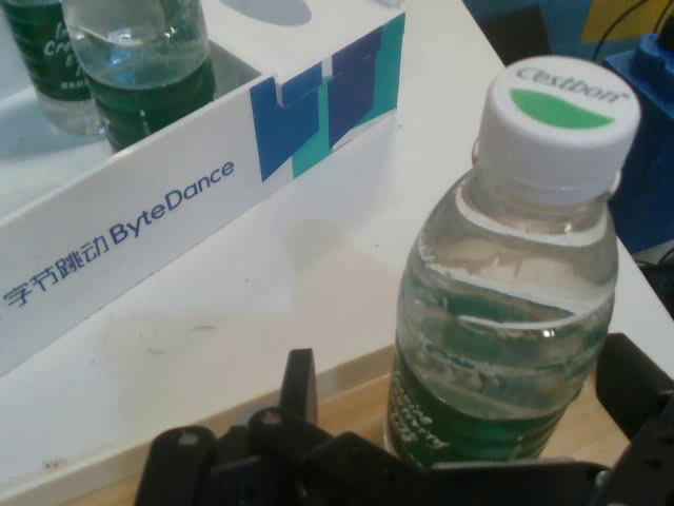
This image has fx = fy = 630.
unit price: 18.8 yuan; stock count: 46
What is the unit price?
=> The unit price is 18.8 yuan.
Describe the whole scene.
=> A black gripper is positioned around a clear bottle with a green label and a white cap. Behind it, a white box with ByteDance branding and blue, purple and teal shapes sits on a white surface and holds more bottles. Some blue objects and dark cables are visible in the top right background.
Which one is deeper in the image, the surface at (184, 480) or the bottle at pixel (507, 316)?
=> bottle at pixel (507, 316)
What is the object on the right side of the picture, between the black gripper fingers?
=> It is a clear plastic bottle of water with a white cap.
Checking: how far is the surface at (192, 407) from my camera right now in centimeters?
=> 29.2
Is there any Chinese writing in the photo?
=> Yes, there are Chinese characters on the side of the white box.
